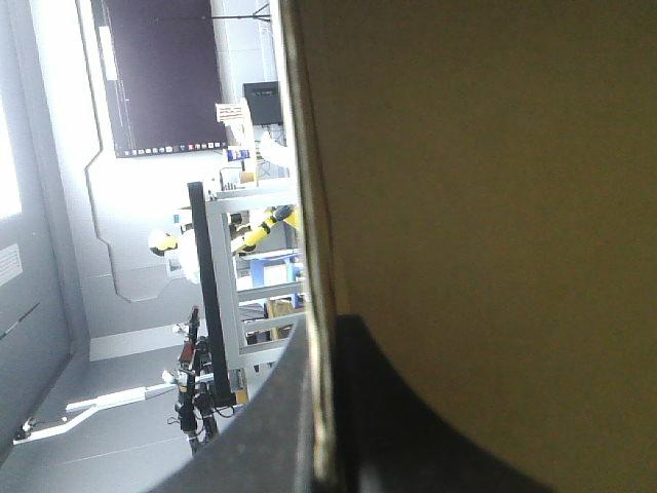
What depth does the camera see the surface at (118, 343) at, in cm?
467.2 cm

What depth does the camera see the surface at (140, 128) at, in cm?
426.8 cm

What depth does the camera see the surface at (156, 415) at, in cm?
405.7 cm

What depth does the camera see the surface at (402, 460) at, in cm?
6.4 cm

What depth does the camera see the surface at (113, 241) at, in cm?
445.2 cm

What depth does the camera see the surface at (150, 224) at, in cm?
446.9 cm

